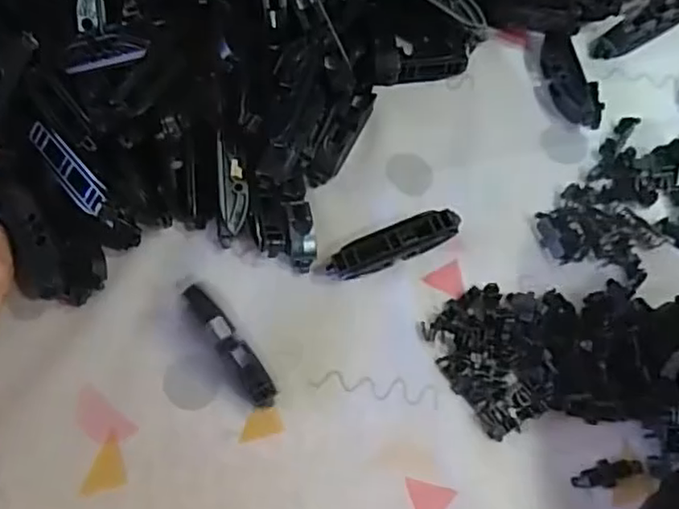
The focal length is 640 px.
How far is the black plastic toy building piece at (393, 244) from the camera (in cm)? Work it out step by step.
Edge pixels: (325, 272), (461, 218)
Actual size ~ 8.7 cm
Size in pixels = sqrt((461 - 325)**2 + (272 - 218)**2) = 146 px
Depth = focal length * actual size / size in pixels = 640 * 8.7 / 146 = 38.1 cm
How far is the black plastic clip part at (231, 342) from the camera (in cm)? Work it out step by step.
Edge pixels: (186, 287), (273, 405)
Actual size ~ 8.2 cm
Size in pixels = sqrt((273 - 186)**2 + (405 - 287)**2) = 147 px
Depth = focal length * actual size / size in pixels = 640 * 8.2 / 147 = 35.7 cm
